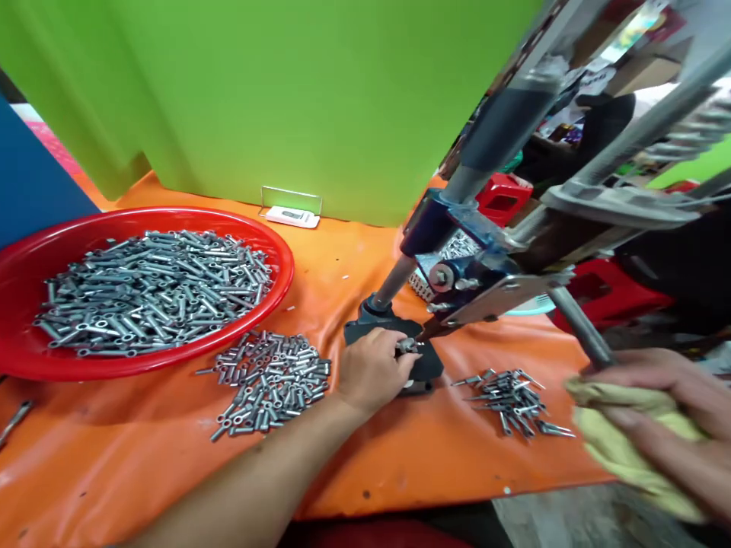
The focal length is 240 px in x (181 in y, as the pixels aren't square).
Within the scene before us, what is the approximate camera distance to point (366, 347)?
11.34 inches

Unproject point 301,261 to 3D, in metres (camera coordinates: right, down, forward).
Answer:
(-0.134, -0.035, 0.486)

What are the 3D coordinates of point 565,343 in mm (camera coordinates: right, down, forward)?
(375, 173, 475)

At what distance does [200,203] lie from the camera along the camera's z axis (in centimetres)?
55.5

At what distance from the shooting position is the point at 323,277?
46.8cm

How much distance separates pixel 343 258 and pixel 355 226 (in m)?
0.156

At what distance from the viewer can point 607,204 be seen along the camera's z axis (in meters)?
0.103

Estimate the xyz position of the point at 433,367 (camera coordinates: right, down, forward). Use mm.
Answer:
(96, 178, 349)

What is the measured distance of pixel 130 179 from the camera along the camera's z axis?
516 mm

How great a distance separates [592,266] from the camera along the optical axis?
126.1 cm

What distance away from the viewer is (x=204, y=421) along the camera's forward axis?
0.871 ft

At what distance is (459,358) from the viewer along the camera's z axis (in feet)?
1.338

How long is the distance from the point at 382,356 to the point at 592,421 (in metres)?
0.172

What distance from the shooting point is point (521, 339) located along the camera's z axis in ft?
1.508
